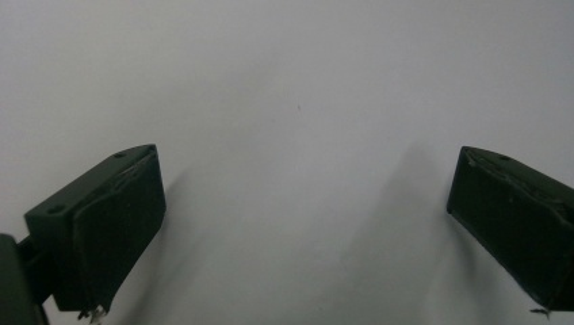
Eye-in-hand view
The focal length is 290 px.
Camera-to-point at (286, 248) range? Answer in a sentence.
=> The point at (286, 248) appears at a camera distance of 96 mm.
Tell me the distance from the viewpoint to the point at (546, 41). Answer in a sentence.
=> From the viewpoint of this photo, the point at (546, 41) is 139 mm away.
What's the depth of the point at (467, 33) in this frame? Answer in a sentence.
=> The point at (467, 33) appears at a camera distance of 140 mm.
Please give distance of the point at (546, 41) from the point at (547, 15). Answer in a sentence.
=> A straight line from the point at (546, 41) to the point at (547, 15) would be 19 mm long.
